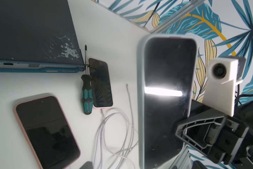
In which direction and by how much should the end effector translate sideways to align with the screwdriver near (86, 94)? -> Best guess: 5.8 inches left.
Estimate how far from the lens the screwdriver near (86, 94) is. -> Roughly 12.5 inches.
